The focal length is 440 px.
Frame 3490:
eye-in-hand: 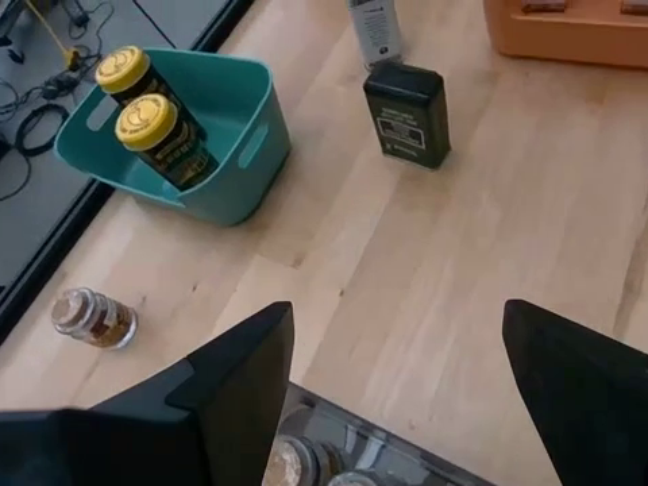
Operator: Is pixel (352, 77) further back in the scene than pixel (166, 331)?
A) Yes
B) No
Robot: A)
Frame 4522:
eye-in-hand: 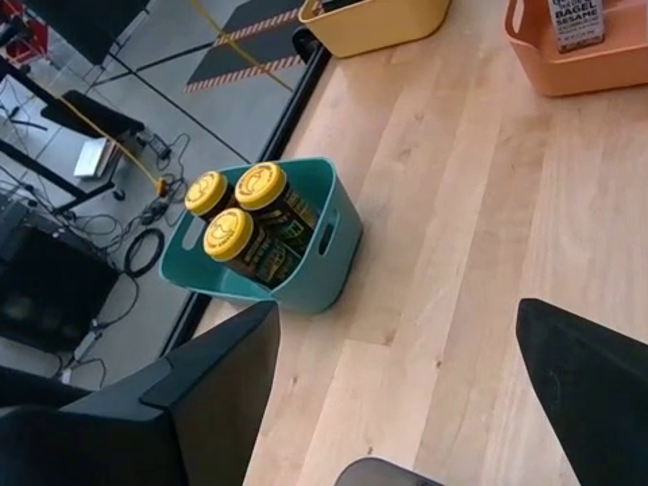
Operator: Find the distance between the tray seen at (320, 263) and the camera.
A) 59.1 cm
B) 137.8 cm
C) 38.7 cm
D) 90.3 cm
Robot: C)
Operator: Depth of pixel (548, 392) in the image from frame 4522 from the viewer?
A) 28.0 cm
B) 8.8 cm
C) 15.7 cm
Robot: B)
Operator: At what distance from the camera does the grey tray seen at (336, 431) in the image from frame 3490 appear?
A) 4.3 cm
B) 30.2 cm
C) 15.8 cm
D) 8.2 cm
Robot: B)
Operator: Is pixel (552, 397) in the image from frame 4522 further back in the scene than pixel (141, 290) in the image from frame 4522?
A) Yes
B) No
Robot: B)
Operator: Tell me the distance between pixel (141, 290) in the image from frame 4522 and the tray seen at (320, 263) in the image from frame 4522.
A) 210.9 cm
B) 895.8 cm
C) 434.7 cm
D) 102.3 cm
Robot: A)
